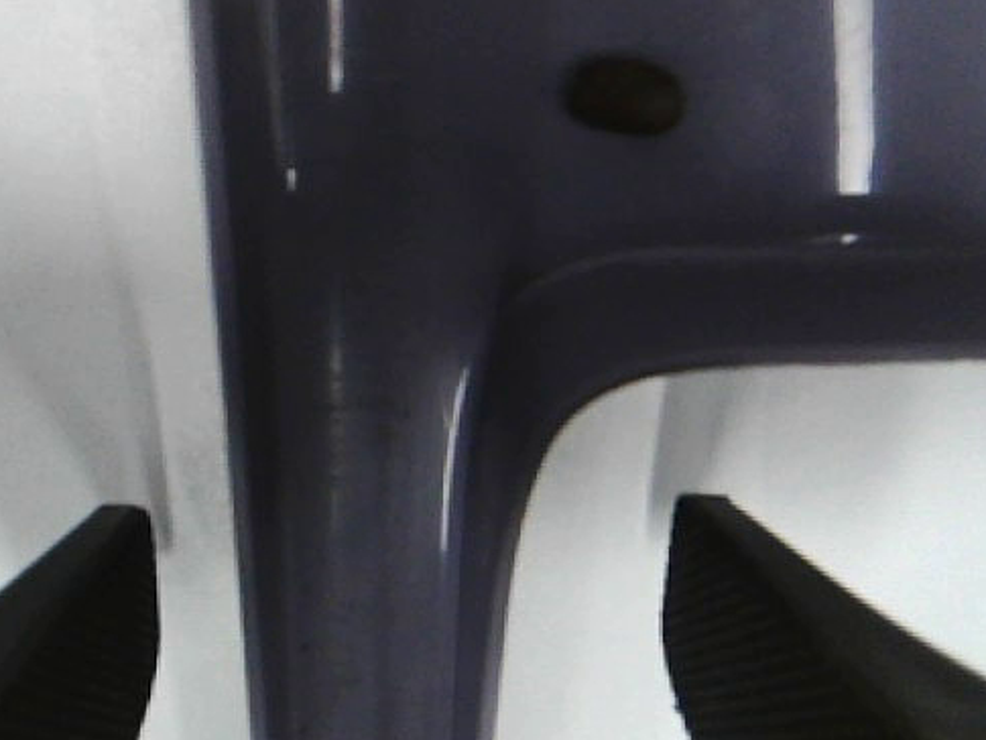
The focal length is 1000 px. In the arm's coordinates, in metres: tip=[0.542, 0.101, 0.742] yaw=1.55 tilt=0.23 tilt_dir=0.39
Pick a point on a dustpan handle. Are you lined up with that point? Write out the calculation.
Dustpan handle: at (373, 537)
Going straight down, the gripper lands at: (396, 497)
Offset right in the picture ≈ -0.003 m
Offset up in the picture ≈ -0.006 m
Picture right, in the arm's axes = (cos(yaw), sin(yaw)) = (cos(1.55), sin(1.55)) = (0.021, 1.000)
Picture up, in the arm's axes = (-sin(yaw), cos(yaw)) = (-1.000, 0.021)
Move = offset right · picture right + offset up · picture up = -0.003 · (0.021, 1.000) + (-0.006) · (-1.000, 0.021) = (0.006, -0.003) m
New position = tip + move = (0.542, 0.101) + (0.006, -0.003) = (0.548, 0.098) m
Length of the move = √(0.006² + (-0.003)²) = 0.007 m
Lined up (within 0.02 m)? 0.007 < 0.02, so yes
